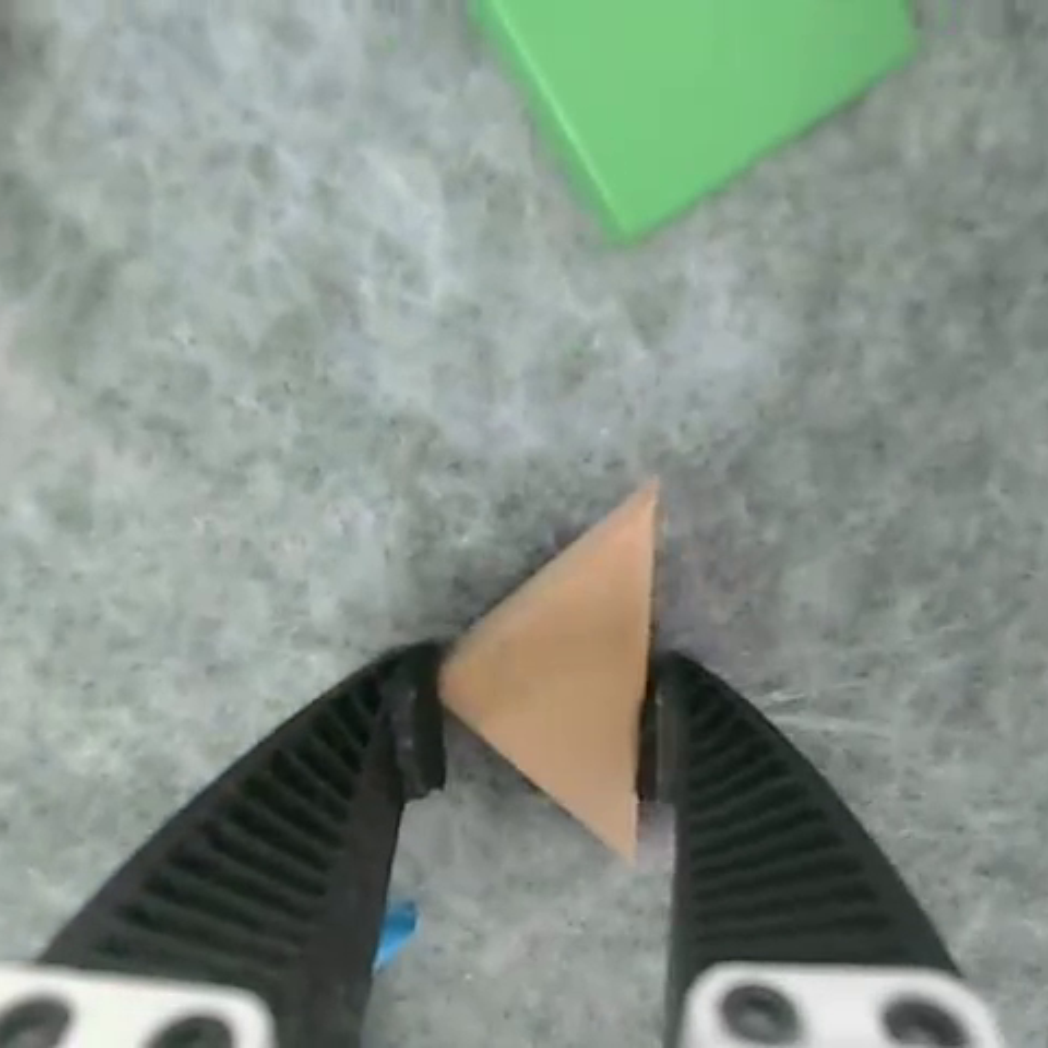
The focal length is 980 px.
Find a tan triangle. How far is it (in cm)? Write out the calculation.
Position in the image: (564, 658)
Edges: (448, 656), (647, 669)
Span in pixels = sqrt((647 - 448)**2 + (669 - 656)**2) = 199 px
Real span ~ 2.3 cm
Distance from the camera = focal length * real span / span in pixels = 980 * 2.3 / 199 = 11.3 cm
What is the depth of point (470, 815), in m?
0.121
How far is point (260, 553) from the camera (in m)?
0.110
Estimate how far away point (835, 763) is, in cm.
12.4
